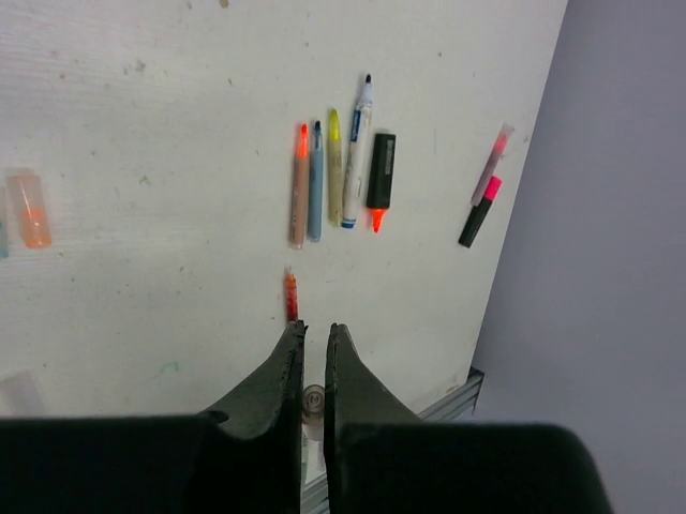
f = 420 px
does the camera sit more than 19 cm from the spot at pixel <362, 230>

yes

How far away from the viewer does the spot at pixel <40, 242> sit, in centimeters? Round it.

24 cm

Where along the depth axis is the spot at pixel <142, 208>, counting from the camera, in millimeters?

273 mm

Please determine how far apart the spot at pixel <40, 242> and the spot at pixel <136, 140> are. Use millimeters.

81 mm

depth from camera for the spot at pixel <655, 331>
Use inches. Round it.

24 in

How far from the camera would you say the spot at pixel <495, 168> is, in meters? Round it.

0.60 m

